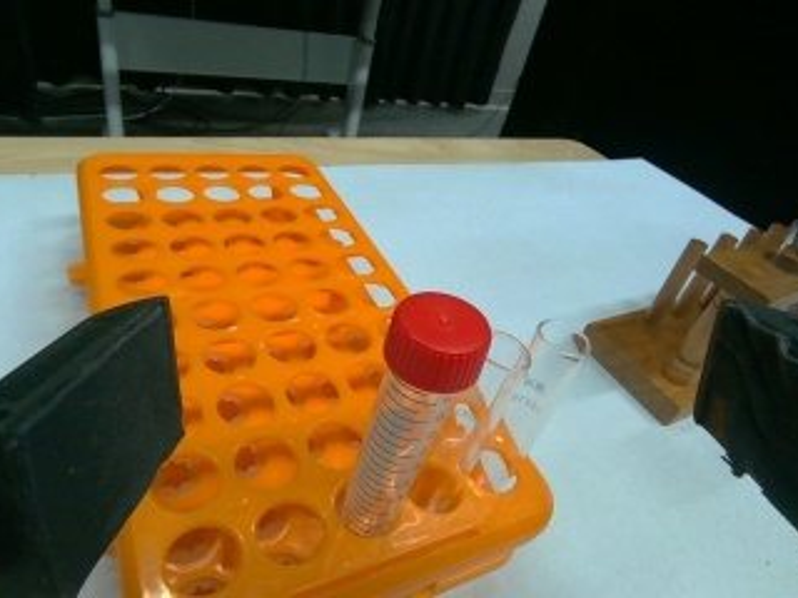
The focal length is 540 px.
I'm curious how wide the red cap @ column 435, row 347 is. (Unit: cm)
1.9

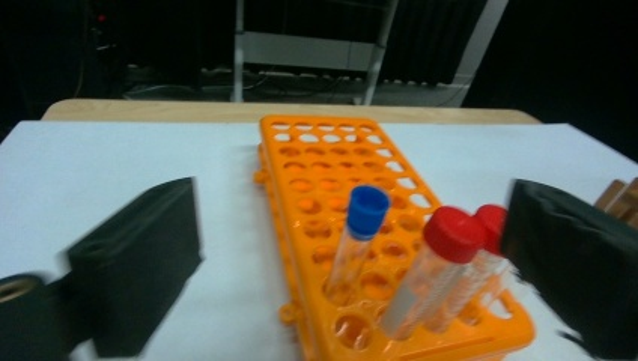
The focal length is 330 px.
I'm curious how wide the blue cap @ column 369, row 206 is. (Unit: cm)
1.4

